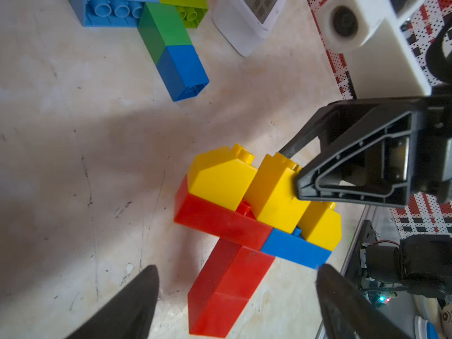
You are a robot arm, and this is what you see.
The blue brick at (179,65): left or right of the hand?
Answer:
left
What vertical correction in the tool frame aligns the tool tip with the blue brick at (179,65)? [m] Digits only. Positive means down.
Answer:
-0.087
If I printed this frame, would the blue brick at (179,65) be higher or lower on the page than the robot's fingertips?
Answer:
higher
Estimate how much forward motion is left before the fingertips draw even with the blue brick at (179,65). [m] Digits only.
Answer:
0.142
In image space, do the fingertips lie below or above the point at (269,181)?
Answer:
below
